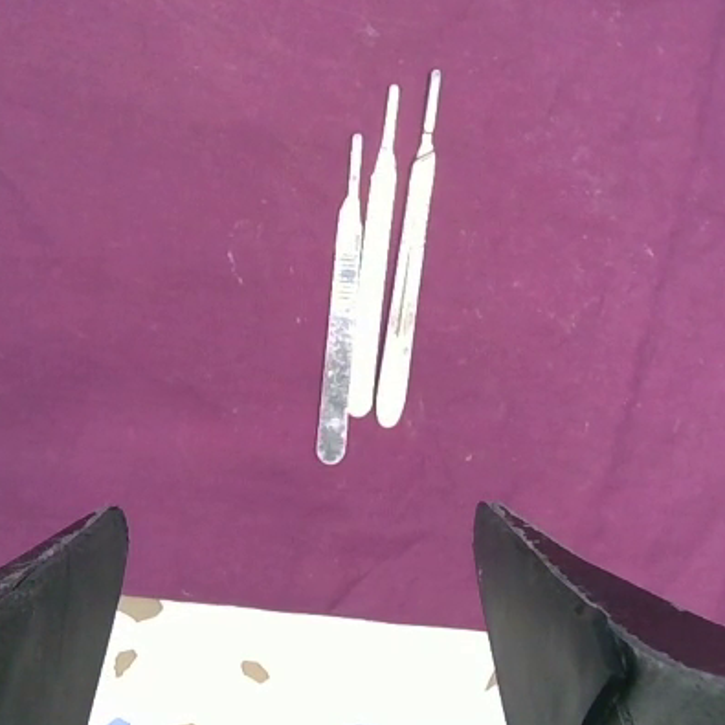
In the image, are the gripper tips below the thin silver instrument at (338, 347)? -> Yes.
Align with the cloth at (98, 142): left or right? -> I'm going with left.
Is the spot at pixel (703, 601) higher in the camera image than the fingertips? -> No.
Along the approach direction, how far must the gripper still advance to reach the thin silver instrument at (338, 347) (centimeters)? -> Still 11.7 centimeters.
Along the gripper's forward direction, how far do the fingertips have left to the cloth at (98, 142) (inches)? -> It's 6.0 inches.
